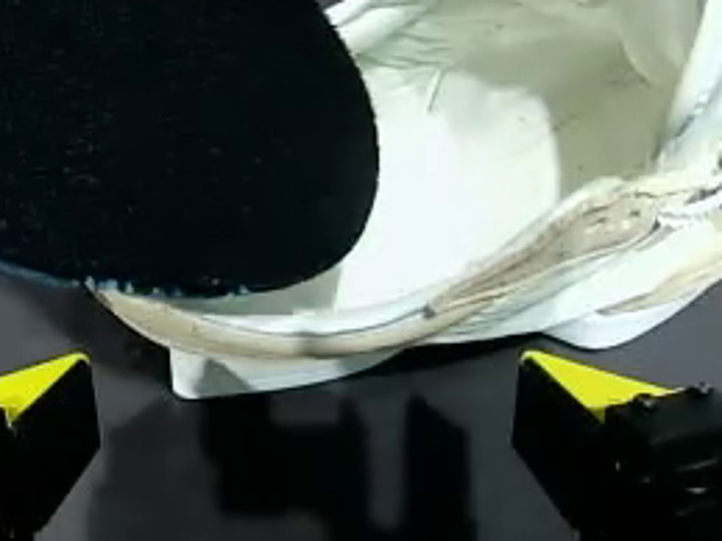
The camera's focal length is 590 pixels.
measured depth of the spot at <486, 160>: 0.186 m
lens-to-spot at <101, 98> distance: 0.072 m
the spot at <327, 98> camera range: 0.111 m
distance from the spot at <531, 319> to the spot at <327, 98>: 0.084 m
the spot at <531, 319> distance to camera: 0.157 m
